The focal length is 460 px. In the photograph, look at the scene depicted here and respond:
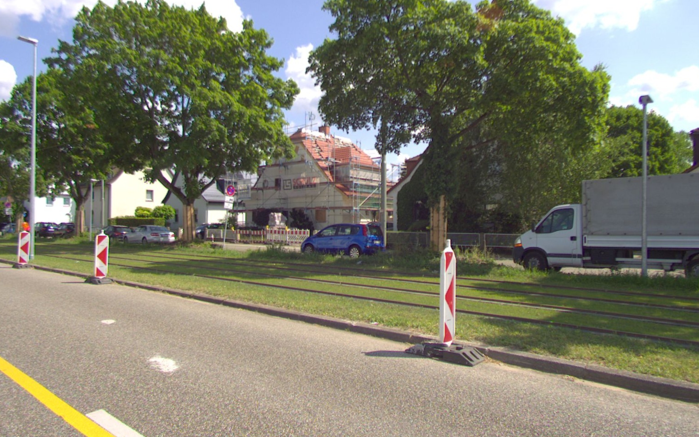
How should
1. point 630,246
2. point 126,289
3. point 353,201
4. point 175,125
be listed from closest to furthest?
point 126,289 < point 630,246 < point 175,125 < point 353,201

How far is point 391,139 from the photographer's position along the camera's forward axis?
1931 cm

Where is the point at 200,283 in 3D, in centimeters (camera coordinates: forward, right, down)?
(1154, -380, 160)

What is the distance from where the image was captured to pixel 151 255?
22796 mm

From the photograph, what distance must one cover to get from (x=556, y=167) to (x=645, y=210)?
7.95 meters

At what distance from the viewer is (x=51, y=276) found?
1280 cm

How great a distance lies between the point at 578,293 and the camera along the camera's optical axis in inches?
399

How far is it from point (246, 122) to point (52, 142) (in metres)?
24.6

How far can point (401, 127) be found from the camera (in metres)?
21.8

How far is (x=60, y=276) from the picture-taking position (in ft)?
42.8

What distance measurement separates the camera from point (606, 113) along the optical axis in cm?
1398

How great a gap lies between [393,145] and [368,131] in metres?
1.35

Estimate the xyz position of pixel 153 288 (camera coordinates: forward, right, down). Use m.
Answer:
(9.96, -4.35, 1.51)

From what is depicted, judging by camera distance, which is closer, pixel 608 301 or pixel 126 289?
pixel 608 301

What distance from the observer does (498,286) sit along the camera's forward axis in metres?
11.2

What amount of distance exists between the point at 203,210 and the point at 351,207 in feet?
65.2

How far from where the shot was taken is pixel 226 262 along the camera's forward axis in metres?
18.4

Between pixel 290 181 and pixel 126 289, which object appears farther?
pixel 290 181

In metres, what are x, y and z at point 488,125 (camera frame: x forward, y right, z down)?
(19.41, 5.84, -3.82)

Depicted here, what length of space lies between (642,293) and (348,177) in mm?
27373

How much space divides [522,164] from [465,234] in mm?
4790

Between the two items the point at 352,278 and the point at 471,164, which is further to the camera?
the point at 471,164

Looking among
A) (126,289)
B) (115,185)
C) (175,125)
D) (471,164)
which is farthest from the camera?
(115,185)
